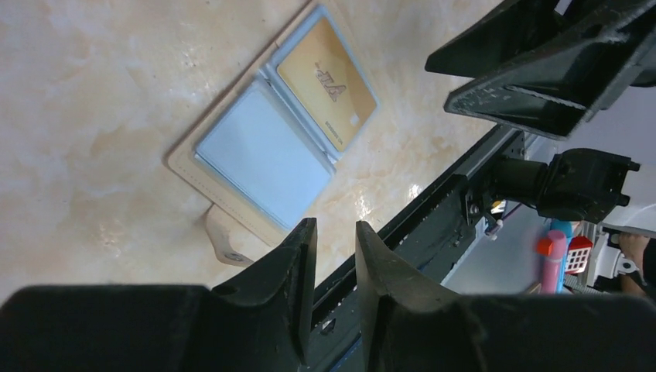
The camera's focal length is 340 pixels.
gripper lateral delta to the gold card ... Left by 0.5 inches
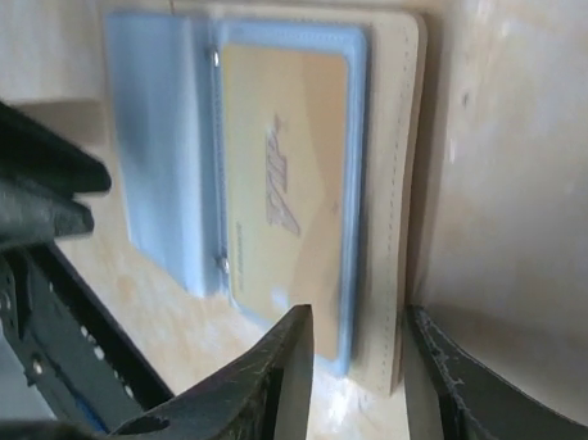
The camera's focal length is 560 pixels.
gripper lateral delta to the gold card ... Left by 0.8 inches
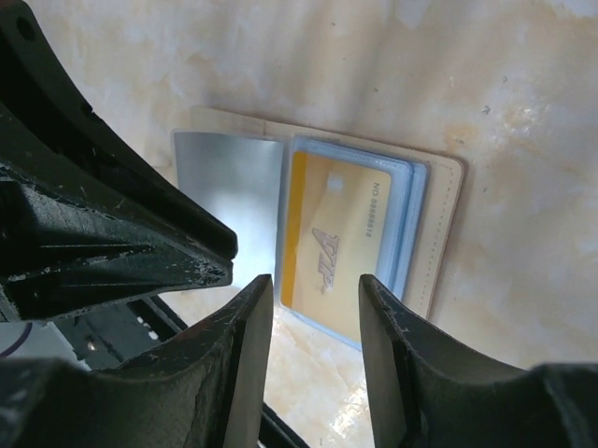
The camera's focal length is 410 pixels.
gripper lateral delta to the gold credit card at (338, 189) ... Right by 0.4 inches
